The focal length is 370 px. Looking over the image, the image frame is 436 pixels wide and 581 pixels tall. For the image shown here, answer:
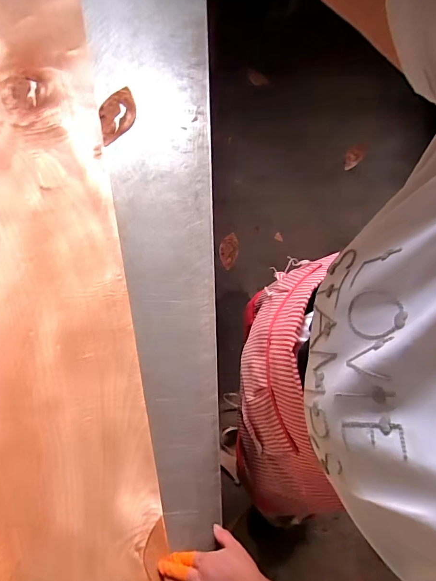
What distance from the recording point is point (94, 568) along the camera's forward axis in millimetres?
580

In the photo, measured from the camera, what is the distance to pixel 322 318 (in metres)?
0.319

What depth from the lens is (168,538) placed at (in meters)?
0.592

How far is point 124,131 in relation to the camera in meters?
0.846

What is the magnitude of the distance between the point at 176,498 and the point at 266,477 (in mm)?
157

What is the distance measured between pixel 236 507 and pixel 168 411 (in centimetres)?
76.5

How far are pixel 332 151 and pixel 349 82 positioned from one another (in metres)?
0.284

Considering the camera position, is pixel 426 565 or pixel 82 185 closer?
pixel 426 565

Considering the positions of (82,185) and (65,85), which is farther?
(65,85)

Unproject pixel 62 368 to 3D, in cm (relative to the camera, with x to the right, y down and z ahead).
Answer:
(-28.0, 13.9, 66.7)

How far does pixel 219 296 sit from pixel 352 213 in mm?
688

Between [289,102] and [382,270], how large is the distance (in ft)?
5.050

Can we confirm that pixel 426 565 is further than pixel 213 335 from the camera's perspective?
No

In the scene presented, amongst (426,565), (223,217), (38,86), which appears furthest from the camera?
(223,217)

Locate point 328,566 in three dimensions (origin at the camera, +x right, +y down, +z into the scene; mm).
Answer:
(385, 959, 1339)

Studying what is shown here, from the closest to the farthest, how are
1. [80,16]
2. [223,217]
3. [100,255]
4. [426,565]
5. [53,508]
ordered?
[426,565], [53,508], [100,255], [80,16], [223,217]

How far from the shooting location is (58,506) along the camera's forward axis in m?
0.604

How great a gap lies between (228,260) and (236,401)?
0.573m

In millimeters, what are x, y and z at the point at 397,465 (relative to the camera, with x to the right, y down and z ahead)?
(112, 109, 239)

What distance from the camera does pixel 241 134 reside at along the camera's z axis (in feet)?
5.271

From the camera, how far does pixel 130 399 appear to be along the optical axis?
0.651 meters

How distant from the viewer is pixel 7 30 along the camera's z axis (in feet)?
3.165

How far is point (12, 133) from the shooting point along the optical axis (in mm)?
820
